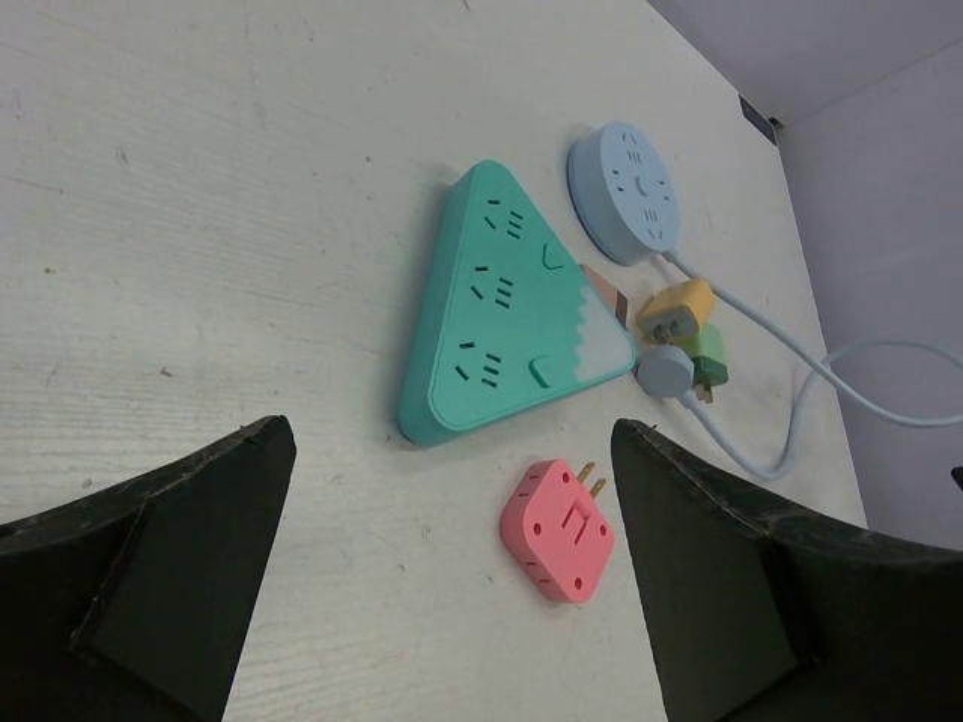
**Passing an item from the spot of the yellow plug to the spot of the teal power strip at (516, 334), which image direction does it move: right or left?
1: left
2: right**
1

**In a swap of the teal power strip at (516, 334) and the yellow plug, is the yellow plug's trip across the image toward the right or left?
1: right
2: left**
2

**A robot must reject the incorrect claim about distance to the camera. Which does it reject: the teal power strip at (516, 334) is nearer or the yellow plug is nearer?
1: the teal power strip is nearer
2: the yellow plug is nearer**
2

